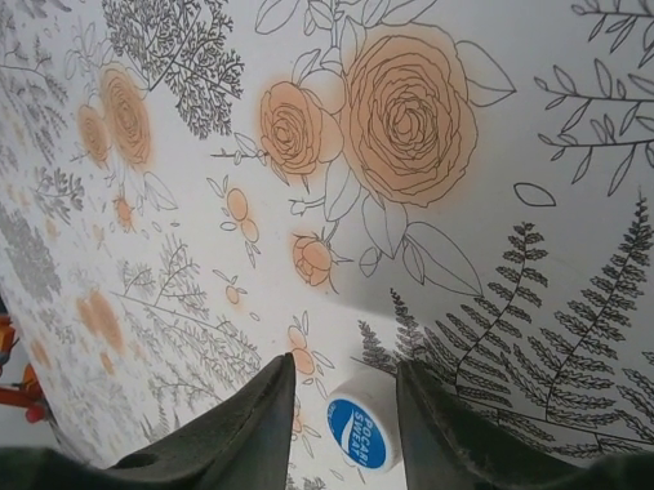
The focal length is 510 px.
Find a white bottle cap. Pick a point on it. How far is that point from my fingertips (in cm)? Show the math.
Where the fingertips would meet: pixel (346, 369), depth ≈ 14.9 cm
White bottle cap: pixel (363, 414), depth ≈ 15.1 cm
Forward = object depth − fingertip depth = 15.1 − 14.9 = 0.2 cm
Right of the fingertips ≈ 0.5 cm
Down from the fingertips ≈ 1.4 cm
Straight-line distance = √(forward² + right² + down²) = √(0.2² + 0.5² + 1.4²) = 1.5 cm
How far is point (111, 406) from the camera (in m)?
0.427
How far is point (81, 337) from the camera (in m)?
0.406
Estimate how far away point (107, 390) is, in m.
0.416
